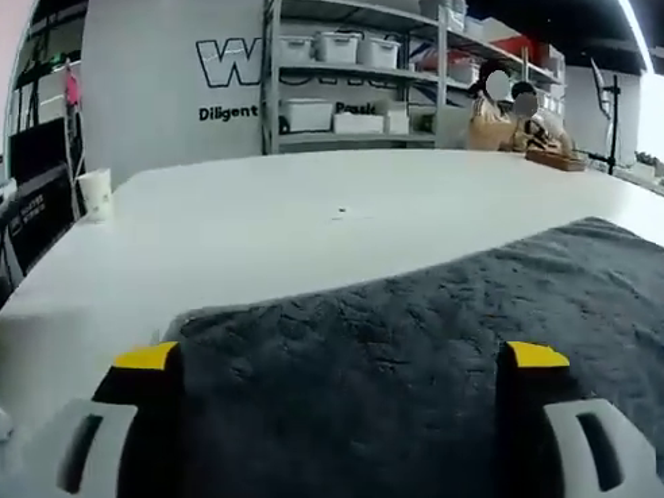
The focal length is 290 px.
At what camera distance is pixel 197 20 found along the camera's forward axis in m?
1.672

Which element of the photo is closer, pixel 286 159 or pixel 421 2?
pixel 286 159

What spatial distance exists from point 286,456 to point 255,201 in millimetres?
404

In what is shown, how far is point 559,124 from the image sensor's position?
62.25 inches

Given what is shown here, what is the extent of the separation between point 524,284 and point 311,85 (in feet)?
8.736

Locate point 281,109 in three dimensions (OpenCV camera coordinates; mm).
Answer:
(-427, -1141, 2137)

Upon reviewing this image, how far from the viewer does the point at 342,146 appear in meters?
2.559

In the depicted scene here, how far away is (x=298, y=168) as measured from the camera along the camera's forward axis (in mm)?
700

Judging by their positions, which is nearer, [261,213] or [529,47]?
[261,213]

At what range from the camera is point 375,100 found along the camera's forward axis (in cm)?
265.3

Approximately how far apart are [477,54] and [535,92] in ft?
5.551

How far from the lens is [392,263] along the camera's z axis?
0.279 metres

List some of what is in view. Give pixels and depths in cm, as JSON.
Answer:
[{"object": "paper cup", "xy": [95, 192], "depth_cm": 36.1}, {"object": "white table", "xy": [251, 223], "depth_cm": 37.5}, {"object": "grey towel", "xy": [440, 331], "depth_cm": 18.9}]

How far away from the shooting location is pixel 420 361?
0.544 feet

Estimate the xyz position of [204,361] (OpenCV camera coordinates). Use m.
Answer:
(-0.081, 0.073, 0.160)

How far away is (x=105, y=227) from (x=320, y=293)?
1.269ft

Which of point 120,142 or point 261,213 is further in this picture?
point 120,142

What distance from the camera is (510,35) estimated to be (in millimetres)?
2923
